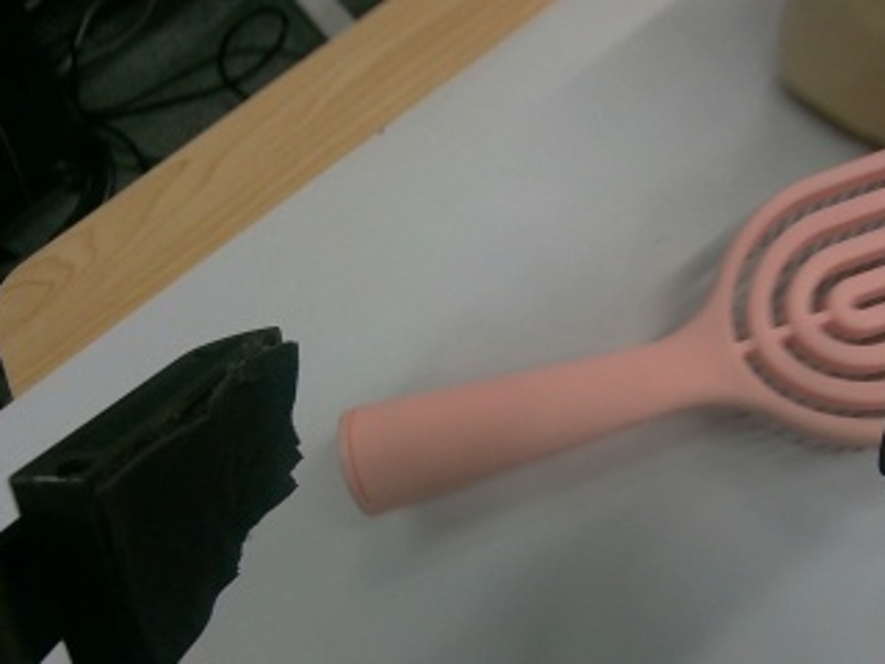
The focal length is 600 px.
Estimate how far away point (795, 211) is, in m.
0.16
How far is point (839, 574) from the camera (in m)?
0.15
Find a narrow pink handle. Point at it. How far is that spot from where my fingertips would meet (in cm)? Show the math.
Where the fingertips would meet: pixel (582, 372), depth ≈ 11.4 cm
Narrow pink handle: pixel (430, 441), depth ≈ 15.9 cm
Ahead = object depth − fingertip depth = 15.9 − 11.4 = 4.5 cm
Right of the fingertips ≈ -3.6 cm
Down from the fingertips ≈ 2.1 cm
Straight-line distance = √(ahead² + right² + down²) = √(4.5² + (-3.6)² + 2.1²) = 6.1 cm
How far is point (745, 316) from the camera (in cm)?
16.3
